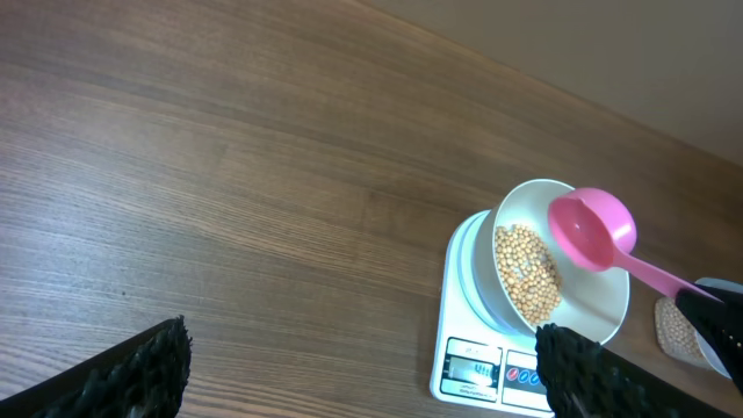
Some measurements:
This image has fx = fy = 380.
The separation between the fingertips and the pink plastic scoop measures 29 cm.
The off-center distance of the bowl at (589, 311) from the gripper centerline is 23 cm to the right.
You point straight at the small white scale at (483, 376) after moving 11 cm to the right and 25 cm down.
